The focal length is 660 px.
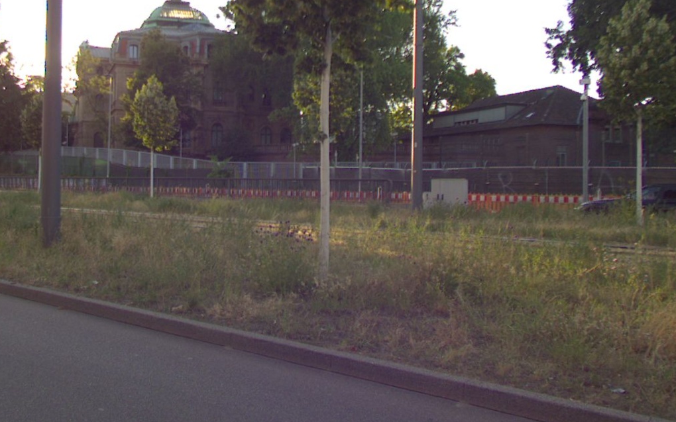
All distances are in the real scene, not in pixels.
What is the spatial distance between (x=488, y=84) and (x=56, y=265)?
252ft

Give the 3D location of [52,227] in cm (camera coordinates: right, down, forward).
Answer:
(-496, 31, 1096)

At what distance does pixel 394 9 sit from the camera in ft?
27.4

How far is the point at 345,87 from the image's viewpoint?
23.8m

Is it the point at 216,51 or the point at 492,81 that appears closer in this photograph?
the point at 216,51

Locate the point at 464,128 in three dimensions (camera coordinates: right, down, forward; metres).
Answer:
(12.76, -8.32, 71.09)

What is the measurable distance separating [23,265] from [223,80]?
64.7 meters

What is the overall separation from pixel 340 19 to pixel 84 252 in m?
5.34

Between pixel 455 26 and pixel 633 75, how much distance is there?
63091mm

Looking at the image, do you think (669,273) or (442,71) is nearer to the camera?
(669,273)

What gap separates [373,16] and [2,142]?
2808 inches

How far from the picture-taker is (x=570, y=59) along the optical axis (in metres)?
42.9

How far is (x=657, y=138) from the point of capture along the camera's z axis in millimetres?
52913

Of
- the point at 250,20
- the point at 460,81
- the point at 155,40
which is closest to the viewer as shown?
the point at 250,20

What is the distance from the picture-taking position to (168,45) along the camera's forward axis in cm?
7217

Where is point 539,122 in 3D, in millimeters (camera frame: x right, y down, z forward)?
(17102, -7559, 60514)

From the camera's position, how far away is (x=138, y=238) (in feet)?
34.6

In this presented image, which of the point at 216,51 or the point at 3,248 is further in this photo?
the point at 216,51

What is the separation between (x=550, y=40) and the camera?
145 feet

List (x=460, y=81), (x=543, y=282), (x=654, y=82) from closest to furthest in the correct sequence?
(x=543, y=282), (x=654, y=82), (x=460, y=81)

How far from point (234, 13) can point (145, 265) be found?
3443mm

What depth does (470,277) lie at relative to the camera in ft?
29.0

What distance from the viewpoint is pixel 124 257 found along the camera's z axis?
32.3 ft
